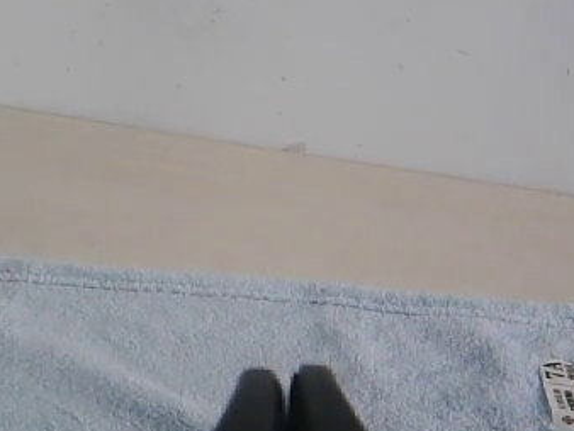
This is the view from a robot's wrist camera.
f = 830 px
Q1. The spot at (x=136, y=311) or the spot at (x=17, y=33): which one is farther away from the camera?
A1. spot at (x=17, y=33)

Q2. closer one? the spot at (x=67, y=389) / the spot at (x=175, y=77)
A2. spot at (x=67, y=389)

Q3. What distance is the spot at (x=534, y=123) from the camera at in cm? Number only.
A3. 66.0

